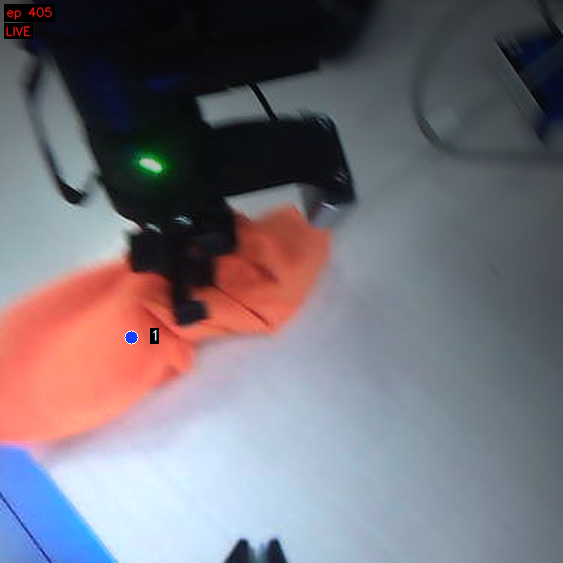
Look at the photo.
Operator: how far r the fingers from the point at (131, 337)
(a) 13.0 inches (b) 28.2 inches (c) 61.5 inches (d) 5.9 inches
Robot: a
